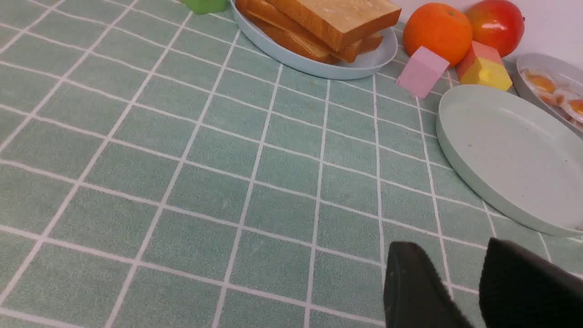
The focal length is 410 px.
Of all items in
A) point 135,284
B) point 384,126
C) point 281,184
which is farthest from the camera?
point 384,126

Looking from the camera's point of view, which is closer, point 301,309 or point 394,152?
point 301,309

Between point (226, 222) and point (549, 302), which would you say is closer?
point (549, 302)

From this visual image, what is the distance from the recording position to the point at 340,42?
366 millimetres

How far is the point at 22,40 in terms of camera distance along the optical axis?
1.043 ft

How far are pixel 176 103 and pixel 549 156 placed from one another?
37.5cm

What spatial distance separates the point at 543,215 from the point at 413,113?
0.152 m

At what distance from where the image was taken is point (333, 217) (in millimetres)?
298

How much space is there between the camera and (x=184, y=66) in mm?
365

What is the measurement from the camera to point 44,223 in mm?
223

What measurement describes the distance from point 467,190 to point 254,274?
0.220 metres

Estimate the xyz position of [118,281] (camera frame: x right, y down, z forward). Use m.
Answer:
(-0.092, 0.058, 0.215)

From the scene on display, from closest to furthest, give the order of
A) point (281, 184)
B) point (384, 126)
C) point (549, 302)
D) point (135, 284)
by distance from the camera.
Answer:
1. point (549, 302)
2. point (135, 284)
3. point (281, 184)
4. point (384, 126)

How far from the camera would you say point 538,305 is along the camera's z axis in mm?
91

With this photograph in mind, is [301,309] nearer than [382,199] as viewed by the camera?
Yes

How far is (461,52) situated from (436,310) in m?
0.447

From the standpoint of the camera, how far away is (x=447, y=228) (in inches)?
12.95

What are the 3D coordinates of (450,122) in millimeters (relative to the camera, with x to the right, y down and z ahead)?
(157, -47, 415)

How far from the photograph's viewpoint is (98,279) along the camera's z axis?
21.2 centimetres

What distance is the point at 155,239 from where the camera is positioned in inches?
9.40

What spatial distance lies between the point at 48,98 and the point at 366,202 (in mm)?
242

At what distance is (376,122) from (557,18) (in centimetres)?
33.6

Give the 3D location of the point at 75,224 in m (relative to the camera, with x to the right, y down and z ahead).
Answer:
(-0.121, 0.031, 0.229)
